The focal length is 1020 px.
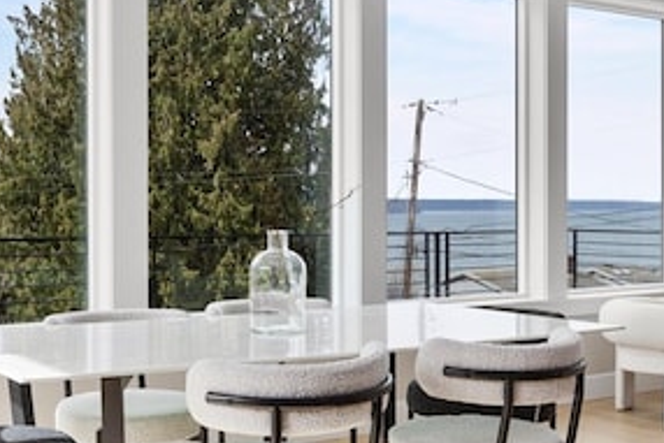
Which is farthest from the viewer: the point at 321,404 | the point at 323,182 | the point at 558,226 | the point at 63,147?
the point at 558,226

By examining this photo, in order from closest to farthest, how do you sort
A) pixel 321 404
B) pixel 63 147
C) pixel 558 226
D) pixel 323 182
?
pixel 321 404 → pixel 63 147 → pixel 323 182 → pixel 558 226

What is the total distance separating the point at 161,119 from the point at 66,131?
17.0 inches

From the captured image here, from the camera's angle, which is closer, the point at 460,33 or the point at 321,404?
the point at 321,404

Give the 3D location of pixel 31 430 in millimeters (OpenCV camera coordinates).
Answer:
(-822, 571, 2727)

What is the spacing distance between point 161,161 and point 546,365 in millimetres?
2320

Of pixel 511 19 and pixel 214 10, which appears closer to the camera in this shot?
pixel 214 10

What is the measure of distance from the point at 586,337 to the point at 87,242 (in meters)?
3.16

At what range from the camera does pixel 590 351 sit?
596 cm

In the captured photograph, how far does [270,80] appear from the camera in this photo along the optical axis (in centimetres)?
477

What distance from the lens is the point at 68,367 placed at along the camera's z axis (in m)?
2.29

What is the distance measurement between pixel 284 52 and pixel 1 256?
1672 millimetres

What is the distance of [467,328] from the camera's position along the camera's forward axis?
324cm

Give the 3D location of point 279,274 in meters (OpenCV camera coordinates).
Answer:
(-0.16, 0.17, 3.16)

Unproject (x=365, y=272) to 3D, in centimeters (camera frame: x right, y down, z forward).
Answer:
(16, 25, 503)

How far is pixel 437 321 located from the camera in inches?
133

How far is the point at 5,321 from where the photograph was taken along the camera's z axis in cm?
402

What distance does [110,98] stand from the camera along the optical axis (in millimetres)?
4205

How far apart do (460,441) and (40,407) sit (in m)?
1.94

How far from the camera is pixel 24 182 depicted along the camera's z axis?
13.3ft

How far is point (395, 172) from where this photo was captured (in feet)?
17.3

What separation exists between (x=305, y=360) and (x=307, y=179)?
249 cm

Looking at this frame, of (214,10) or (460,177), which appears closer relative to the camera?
(214,10)
